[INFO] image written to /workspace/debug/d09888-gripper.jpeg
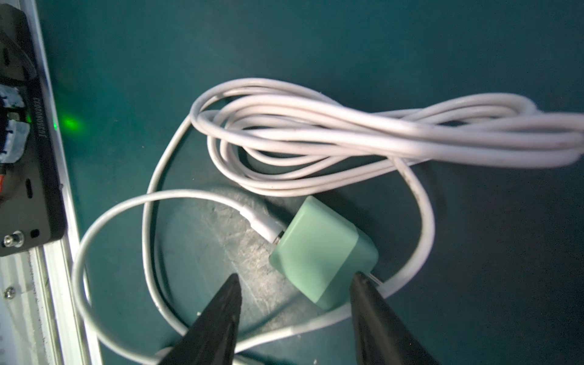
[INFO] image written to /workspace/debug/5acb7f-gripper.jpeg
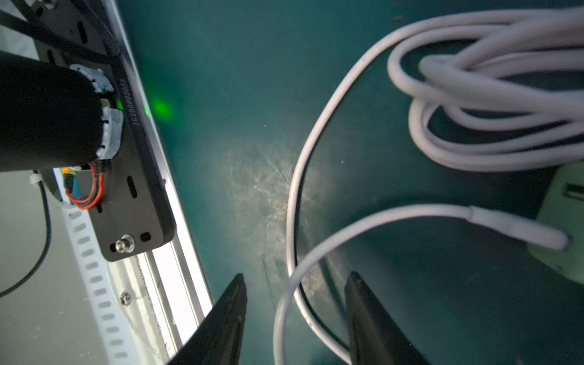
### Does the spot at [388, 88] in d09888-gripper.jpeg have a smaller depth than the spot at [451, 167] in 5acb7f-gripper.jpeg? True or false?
false

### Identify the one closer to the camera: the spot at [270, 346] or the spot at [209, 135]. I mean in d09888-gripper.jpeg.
the spot at [209, 135]

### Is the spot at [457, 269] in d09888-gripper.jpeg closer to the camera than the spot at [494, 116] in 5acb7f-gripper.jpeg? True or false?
false

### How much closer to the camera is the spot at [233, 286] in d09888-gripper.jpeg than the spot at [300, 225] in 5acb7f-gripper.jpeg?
29 millimetres

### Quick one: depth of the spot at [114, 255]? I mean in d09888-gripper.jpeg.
163 millimetres

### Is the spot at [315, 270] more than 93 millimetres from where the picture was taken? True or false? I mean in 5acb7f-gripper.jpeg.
true

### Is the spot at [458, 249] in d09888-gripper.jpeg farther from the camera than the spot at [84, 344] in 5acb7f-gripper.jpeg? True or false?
false

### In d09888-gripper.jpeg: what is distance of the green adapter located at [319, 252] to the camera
104 millimetres

